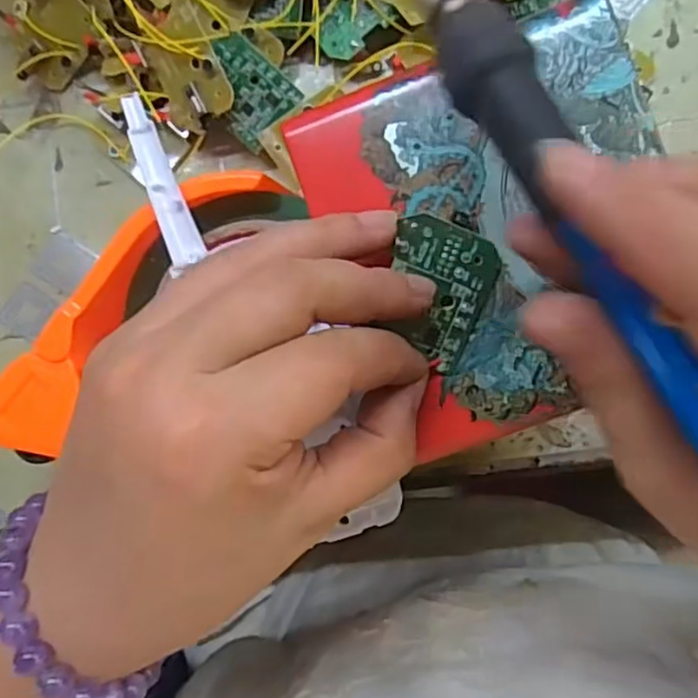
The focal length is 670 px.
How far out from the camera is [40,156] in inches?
13.15

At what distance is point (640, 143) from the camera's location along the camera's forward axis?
18.8cm

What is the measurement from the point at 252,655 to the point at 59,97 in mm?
282

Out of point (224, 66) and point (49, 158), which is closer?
point (224, 66)

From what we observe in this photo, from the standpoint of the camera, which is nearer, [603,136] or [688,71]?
[603,136]

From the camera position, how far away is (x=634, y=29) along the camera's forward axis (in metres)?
0.272

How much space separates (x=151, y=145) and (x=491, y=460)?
0.606 feet

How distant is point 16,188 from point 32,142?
0.023 meters

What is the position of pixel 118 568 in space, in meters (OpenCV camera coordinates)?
(-0.053, 0.051, 0.164)

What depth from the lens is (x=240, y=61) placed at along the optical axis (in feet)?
0.943

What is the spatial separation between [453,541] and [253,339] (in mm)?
275

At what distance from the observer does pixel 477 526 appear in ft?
1.273

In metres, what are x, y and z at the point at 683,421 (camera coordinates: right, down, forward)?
(0.067, 0.015, 0.128)

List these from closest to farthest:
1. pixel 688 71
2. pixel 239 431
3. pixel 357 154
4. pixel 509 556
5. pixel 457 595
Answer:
pixel 239 431
pixel 357 154
pixel 688 71
pixel 457 595
pixel 509 556

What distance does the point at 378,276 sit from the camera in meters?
0.173

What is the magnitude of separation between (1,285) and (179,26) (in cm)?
15.2

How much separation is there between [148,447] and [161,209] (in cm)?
11.7

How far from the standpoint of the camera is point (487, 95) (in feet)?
0.483

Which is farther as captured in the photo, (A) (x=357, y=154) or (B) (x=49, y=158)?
(B) (x=49, y=158)

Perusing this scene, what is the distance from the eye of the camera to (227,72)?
11.31 inches

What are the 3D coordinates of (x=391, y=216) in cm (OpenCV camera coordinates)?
(1.2, -3.7, 18.8)

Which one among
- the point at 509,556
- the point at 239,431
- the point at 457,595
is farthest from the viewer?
the point at 509,556

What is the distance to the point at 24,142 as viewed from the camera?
0.334 metres
